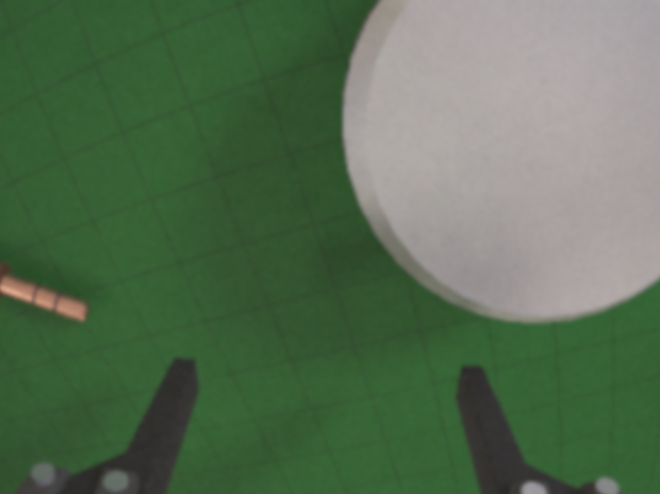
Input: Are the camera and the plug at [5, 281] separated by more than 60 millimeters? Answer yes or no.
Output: yes
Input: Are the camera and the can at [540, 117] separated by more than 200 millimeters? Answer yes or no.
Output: no
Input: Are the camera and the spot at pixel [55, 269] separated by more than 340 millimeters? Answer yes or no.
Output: no
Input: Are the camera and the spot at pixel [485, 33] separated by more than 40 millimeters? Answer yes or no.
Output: yes
